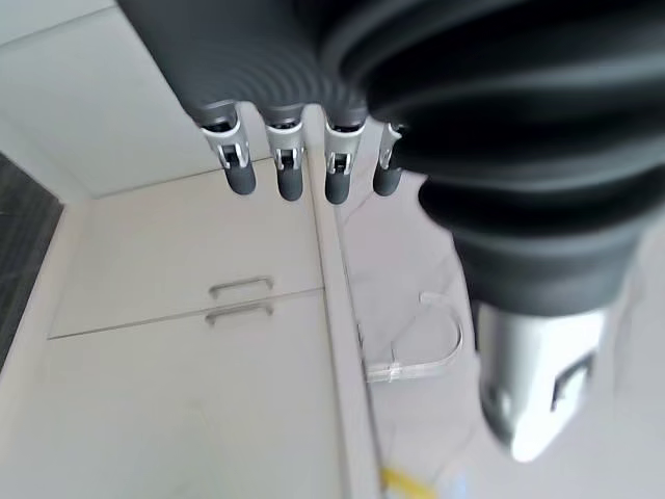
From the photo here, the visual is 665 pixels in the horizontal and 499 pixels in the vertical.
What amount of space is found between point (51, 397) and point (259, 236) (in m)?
0.56

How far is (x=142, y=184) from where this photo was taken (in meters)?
0.93

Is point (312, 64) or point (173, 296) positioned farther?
point (173, 296)

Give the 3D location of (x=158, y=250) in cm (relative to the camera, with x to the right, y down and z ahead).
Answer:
(-46.2, -4.8, 82.6)

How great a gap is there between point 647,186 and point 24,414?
1.01 meters

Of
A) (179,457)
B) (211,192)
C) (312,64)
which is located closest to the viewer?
(312,64)

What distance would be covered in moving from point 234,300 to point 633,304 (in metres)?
1.10

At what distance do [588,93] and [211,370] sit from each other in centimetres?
69.4

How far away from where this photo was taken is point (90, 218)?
93.7 centimetres

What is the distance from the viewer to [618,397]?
85.2 cm

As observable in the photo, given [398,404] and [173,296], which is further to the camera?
[398,404]

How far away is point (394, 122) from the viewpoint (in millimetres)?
100

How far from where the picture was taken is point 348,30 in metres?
0.08

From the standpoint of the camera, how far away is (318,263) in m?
0.71

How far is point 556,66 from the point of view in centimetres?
6.4

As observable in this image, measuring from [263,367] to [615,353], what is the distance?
37.68 inches

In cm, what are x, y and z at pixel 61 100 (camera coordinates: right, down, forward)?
(-61.0, -37.0, 70.6)

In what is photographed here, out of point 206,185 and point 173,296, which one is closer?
point 173,296

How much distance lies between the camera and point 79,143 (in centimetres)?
79.9

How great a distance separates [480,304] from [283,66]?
0.355ft

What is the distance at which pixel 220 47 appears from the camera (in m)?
0.10

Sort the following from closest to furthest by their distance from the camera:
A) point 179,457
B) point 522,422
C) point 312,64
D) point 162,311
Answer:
point 312,64, point 522,422, point 179,457, point 162,311

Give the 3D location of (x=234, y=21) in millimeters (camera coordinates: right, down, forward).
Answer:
(-29, -69, 90)
